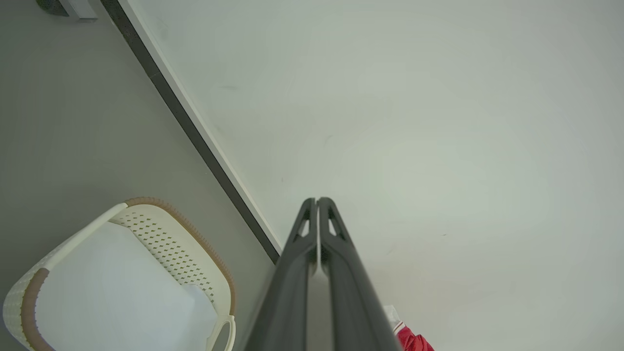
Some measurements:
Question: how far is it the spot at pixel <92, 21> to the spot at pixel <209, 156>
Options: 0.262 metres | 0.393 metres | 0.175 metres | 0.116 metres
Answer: 0.393 metres

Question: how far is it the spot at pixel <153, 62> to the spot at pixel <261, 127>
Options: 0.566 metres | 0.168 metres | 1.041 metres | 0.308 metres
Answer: 0.308 metres

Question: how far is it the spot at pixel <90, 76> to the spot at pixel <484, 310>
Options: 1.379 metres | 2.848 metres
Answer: 1.379 metres

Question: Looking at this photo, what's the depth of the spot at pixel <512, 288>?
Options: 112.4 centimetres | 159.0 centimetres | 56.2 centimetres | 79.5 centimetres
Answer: 79.5 centimetres

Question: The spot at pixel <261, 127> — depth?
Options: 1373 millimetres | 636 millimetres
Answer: 636 millimetres

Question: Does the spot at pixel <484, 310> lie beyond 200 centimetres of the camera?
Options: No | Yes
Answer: No

